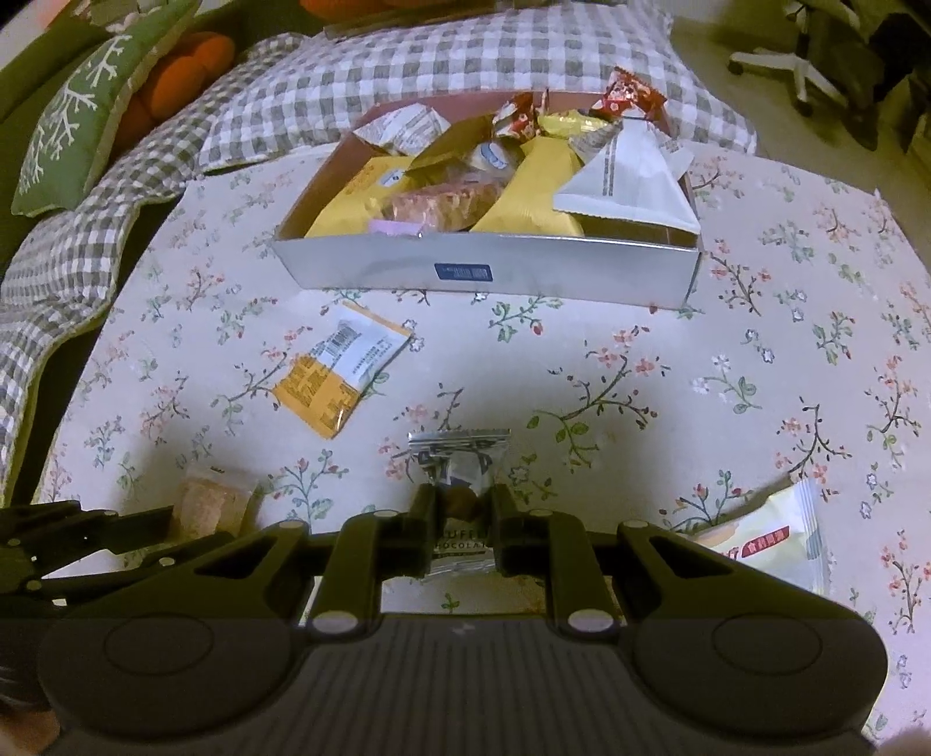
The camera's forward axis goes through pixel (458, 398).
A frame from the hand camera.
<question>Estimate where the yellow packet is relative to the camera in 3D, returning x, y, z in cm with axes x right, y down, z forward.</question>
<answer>(-6.5, -1.2, 22.7)</answer>
